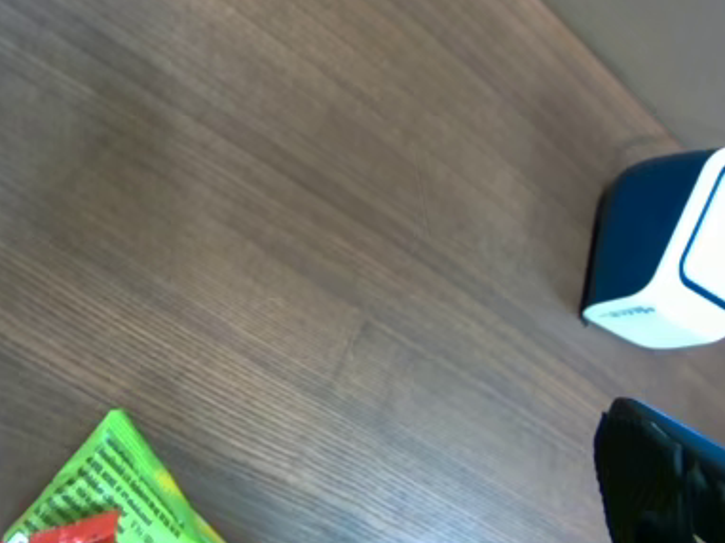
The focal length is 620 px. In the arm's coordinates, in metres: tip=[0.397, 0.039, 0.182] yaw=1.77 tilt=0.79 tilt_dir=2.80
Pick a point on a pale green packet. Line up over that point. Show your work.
Pale green packet: at (112, 477)
Where the gripper would land: (82, 373)
Error right in the picture: about 0.008 m
Error up in the picture: about -0.036 m
Picture right, in the arm's axes = (cos(yaw), sin(yaw)) = (cos(1.77), sin(1.77)) = (-0.198, 0.980)
Picture up, in the arm's axes = (-sin(yaw), cos(yaw)) = (-0.980, -0.198)
Move = error right * picture right + error up * picture up = 0.008 * (-0.198, 0.980) + (-0.036) * (-0.980, -0.198) = (0.034, 0.015) m
New position = tip + move = (0.397, 0.039) + (0.034, 0.015) = (0.431, 0.054) m
Distance to move = sqrt(0.034^2 + 0.015^2) = 0.037 m
Lined up before moving (within 0.02 m)? 0.037 >= 0.02, so no
